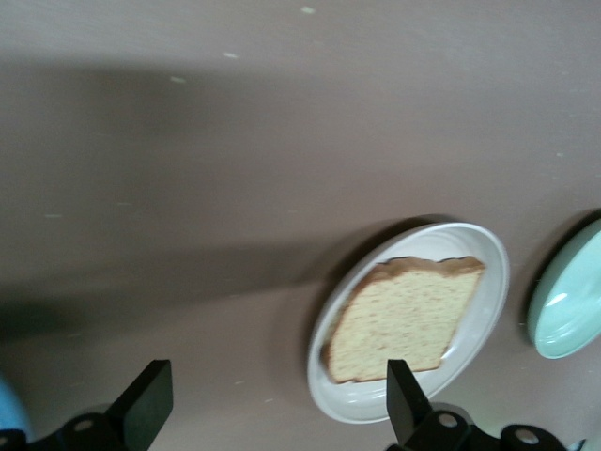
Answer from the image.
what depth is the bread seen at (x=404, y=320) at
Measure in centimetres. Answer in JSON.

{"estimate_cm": 29.7}

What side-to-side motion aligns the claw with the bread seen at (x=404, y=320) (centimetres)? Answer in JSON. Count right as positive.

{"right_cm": 9.2}

